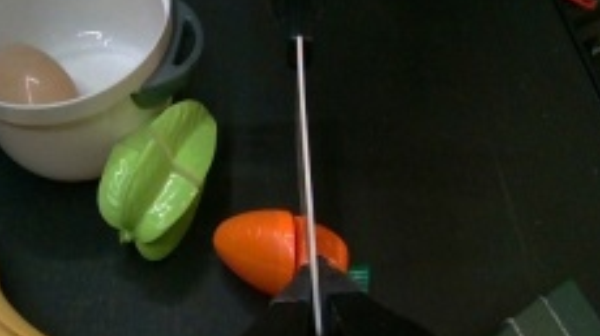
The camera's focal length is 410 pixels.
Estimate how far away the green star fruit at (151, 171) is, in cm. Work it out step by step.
Real span ≈ 4.8 cm
Opposite edges: (109, 155), (202, 192)
Span in pixels = sqrt((202 - 109)^2 + (192 - 155)^2) = 100 px
Distance = focal length * real span / span in pixels = 410 * 4.8 / 100 = 19.7 cm
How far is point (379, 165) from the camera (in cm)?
27.8
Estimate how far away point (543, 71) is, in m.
0.34
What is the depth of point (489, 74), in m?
0.33
